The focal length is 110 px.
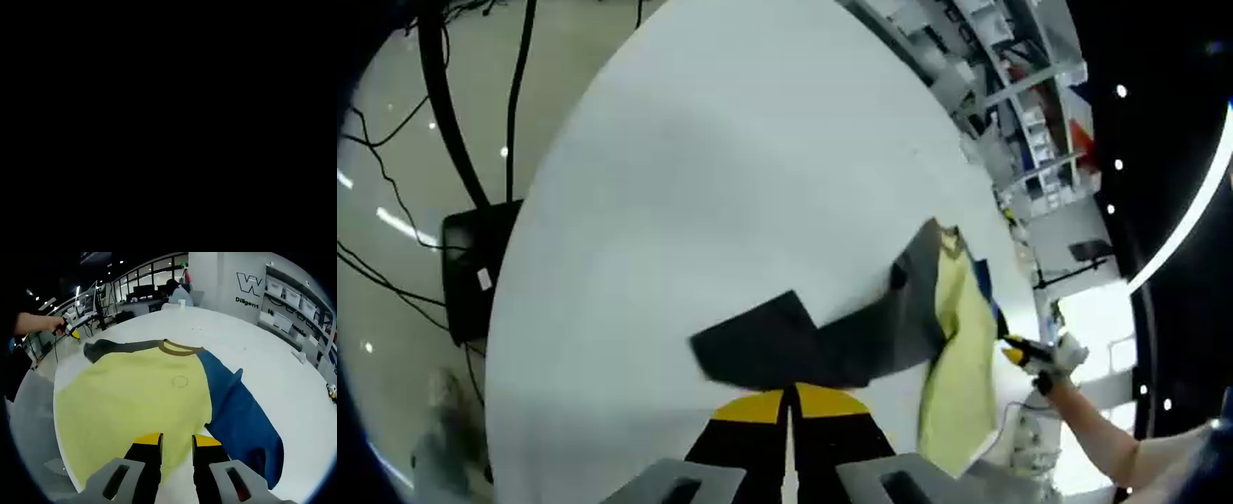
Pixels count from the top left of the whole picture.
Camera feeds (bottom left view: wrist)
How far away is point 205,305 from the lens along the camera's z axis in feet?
6.413

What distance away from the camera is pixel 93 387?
0.219 meters

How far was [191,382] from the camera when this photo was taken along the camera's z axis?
0.716ft

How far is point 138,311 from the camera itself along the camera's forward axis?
6.331ft

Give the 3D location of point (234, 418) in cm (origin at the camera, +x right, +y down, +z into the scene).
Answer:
(10.0, 5.8, 16.2)

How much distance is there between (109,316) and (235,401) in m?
4.660

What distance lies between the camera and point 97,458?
117mm

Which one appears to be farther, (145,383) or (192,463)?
(145,383)

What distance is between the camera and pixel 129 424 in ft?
0.542

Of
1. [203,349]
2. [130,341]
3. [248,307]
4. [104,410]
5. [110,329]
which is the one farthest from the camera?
[248,307]

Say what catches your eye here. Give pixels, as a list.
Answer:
- white worktop (273, 378)

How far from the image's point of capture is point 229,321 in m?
0.571

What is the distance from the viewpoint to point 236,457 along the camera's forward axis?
11.9cm

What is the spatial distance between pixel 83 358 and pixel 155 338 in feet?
0.970

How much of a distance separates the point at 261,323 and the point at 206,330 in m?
1.720

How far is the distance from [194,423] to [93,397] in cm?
21.8

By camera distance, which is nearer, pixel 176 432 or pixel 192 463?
pixel 192 463

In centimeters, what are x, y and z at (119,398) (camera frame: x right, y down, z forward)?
(-10.9, 3.0, 19.9)
